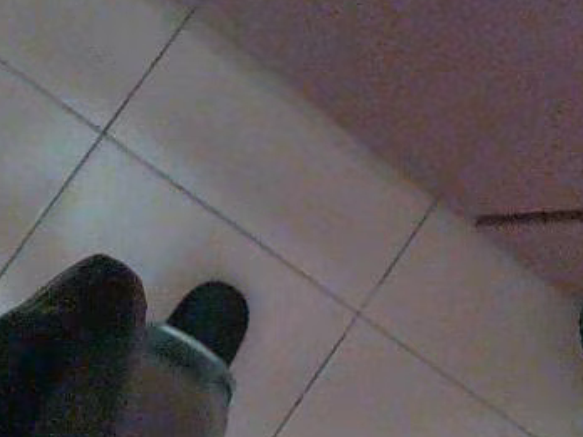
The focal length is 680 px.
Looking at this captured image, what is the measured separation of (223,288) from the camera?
23.81 inches

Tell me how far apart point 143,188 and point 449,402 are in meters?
0.36

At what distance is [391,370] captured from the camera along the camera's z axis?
2.115 feet

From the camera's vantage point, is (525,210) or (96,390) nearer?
(96,390)

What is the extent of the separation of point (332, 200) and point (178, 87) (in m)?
0.17

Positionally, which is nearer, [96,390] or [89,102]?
[96,390]

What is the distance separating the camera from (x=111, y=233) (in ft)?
1.99

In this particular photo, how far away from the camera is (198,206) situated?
0.62 metres

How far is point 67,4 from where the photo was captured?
0.60m

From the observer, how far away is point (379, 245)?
0.64m

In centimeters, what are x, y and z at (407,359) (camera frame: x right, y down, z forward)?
(11.3, 13.6, 64.7)

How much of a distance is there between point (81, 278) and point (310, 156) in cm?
54.6

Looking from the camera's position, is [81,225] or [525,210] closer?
[525,210]

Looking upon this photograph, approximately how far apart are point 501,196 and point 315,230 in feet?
0.60

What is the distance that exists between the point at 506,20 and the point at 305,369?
409 millimetres

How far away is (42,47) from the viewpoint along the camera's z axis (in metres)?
0.60

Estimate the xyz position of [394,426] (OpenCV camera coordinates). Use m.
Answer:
(0.100, 0.202, 0.645)

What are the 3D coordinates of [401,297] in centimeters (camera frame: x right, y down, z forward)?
(10.6, 7.6, 64.6)

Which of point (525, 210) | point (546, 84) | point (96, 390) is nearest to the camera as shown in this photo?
point (96, 390)

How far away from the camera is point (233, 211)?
0.62 m

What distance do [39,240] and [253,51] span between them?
250 mm

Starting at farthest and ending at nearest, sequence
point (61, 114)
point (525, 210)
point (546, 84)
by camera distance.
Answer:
1. point (61, 114)
2. point (525, 210)
3. point (546, 84)

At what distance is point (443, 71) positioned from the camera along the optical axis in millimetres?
386
